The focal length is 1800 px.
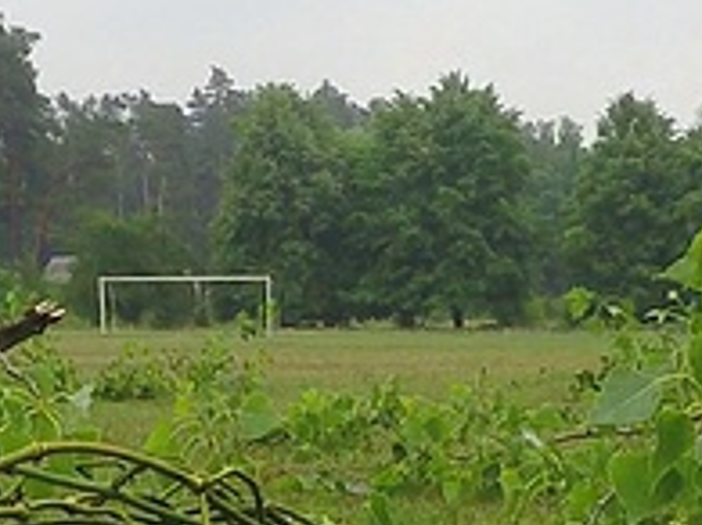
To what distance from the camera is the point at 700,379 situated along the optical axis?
1360 mm

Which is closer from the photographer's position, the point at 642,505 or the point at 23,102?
the point at 642,505

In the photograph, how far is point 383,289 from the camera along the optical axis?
67.5 meters

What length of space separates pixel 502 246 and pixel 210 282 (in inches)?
638

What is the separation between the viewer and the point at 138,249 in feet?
206

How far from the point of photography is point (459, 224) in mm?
69046

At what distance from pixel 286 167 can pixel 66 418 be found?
6821cm

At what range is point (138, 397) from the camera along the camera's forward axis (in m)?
14.2

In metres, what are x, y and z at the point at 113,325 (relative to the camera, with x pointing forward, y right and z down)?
(46.03, -6.10, 1.62)

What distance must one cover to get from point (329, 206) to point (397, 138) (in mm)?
4468

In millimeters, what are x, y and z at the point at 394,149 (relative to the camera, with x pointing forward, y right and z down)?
(71894, 1685, -4448)

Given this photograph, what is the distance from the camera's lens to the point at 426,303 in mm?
66750

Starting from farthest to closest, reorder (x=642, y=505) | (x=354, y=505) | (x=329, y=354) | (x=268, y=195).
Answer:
1. (x=268, y=195)
2. (x=329, y=354)
3. (x=354, y=505)
4. (x=642, y=505)

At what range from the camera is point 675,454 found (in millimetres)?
1405

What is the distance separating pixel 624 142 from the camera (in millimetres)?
69671

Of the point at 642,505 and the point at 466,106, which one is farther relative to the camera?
the point at 466,106

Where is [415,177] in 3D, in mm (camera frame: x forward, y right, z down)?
(70701, 2501, -3259)

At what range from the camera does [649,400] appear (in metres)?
1.35

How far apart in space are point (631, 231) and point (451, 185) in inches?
286

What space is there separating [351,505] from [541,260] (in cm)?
6685

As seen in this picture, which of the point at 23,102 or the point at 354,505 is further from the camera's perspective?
the point at 23,102

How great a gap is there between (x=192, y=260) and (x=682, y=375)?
70028 mm

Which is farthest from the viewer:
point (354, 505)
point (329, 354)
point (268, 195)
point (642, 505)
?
point (268, 195)
